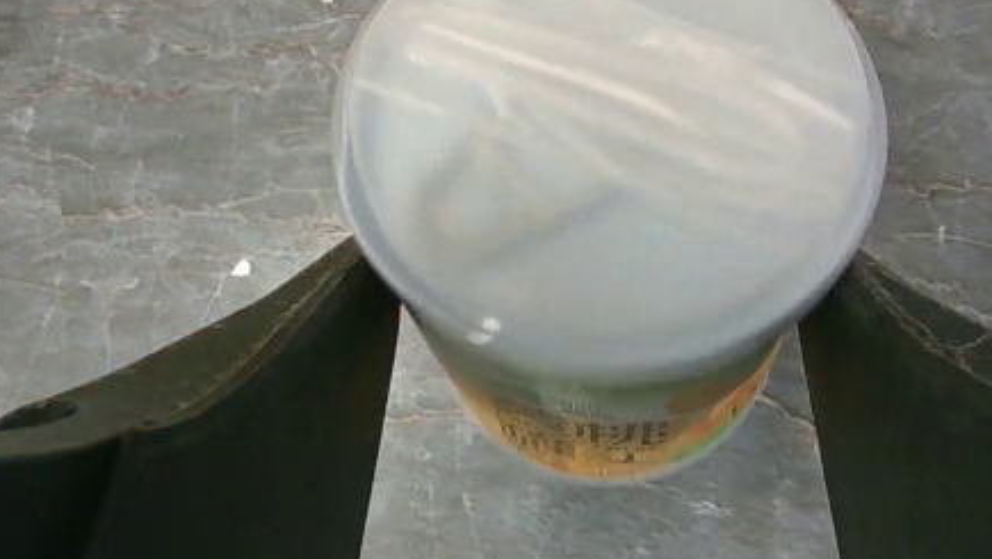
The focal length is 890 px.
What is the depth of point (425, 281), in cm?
11.1
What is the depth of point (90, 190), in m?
0.232
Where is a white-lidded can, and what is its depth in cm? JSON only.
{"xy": [612, 128], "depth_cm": 11.5}
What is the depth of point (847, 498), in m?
0.118
